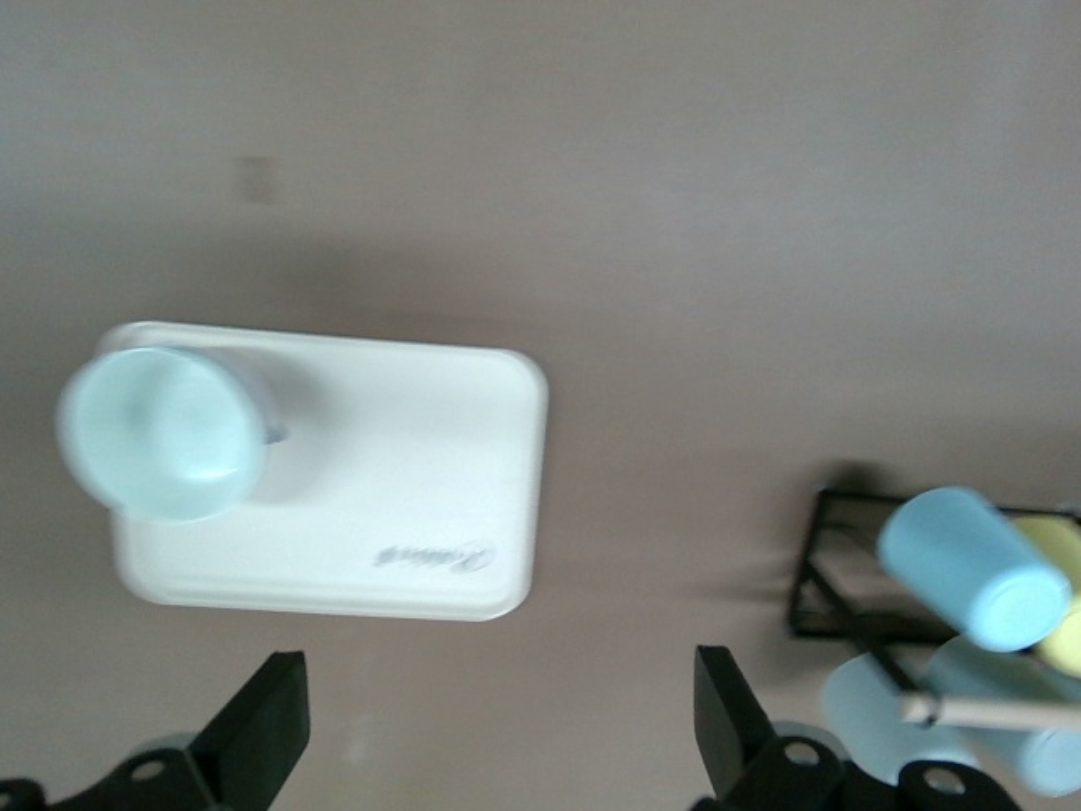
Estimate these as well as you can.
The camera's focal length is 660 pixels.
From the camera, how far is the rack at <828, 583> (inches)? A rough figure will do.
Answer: 19 in.
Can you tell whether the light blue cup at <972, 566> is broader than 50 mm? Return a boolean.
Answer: True
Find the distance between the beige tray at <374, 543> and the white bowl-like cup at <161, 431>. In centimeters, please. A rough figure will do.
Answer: 17 cm.
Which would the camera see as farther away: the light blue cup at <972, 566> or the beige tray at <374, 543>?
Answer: The beige tray.
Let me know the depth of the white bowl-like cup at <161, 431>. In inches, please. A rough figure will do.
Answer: 18 in.
